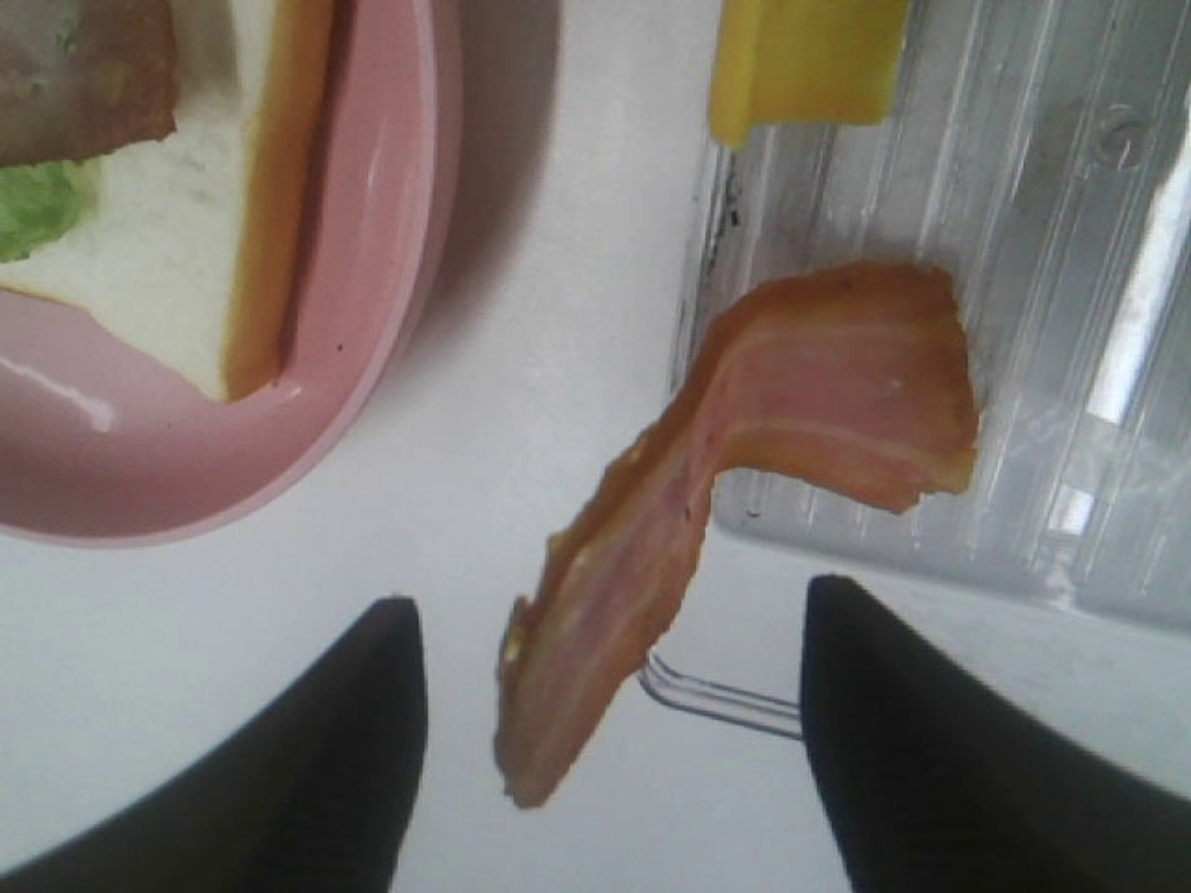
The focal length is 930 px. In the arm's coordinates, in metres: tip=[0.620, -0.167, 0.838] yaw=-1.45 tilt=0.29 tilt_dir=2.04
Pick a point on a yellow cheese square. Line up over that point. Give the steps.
Yellow cheese square: at (804, 56)
Going straight down, the gripper lands at: (607, 626)
Error right in the image ≈ 0.014 m
Error up in the image ≈ 0.068 m
Image right, in the arm's axes = (cos(yaw), sin(yaw)) = (cos(-1.45), sin(-1.45)) = (0.121, -0.993)
Image up, in the arm's axes = (-sin(yaw), cos(yaw)) = (0.993, 0.121)
Move = error right × image right + error up × image up = 0.014 × (0.121, -0.993) + 0.068 × (0.993, 0.121) = (0.069, -0.006) m
Target = tip + move = (0.620, -0.167) + (0.069, -0.006) = (0.689, -0.173) m
Length of the move = √(0.069² + (-0.006)²) = 0.069 m
Lined up before the move (within 0.02 m)? 0.069 ≥ 0.02, so no
